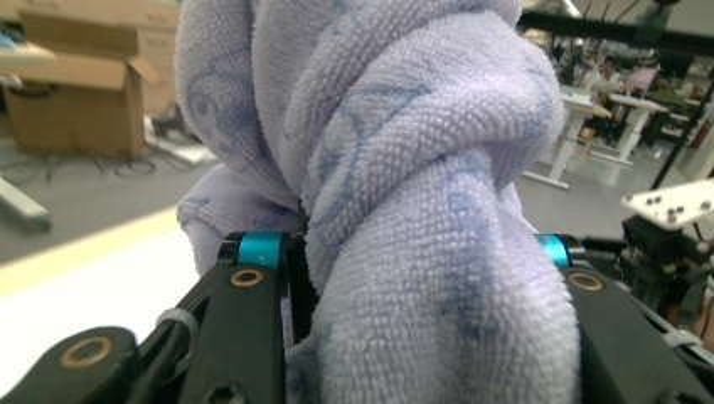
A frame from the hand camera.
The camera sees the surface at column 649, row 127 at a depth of 3.76 meters.
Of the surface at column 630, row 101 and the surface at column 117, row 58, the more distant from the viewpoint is the surface at column 630, row 101.
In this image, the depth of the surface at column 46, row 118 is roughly 1.79 meters.
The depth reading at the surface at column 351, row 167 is 0.07 meters.
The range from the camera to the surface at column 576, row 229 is 2.23 meters.
